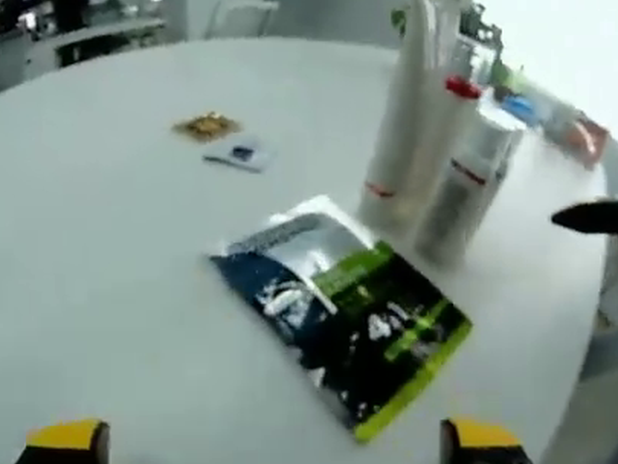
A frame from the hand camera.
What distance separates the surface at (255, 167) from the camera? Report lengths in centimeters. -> The estimated depth of the surface at (255, 167) from the camera is 30.6 centimeters.
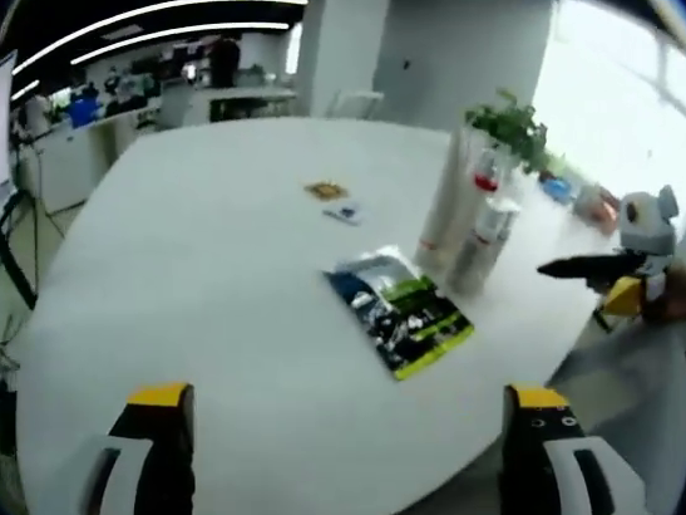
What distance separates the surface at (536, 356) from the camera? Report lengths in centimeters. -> The estimated depth of the surface at (536, 356) from the camera is 25.0 centimeters.
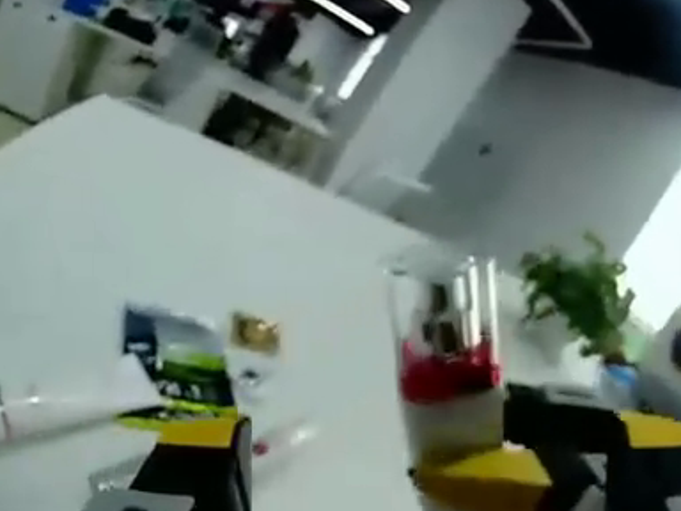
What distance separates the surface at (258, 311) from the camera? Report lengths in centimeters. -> The estimated depth of the surface at (258, 311) from the camera is 50.3 centimeters.
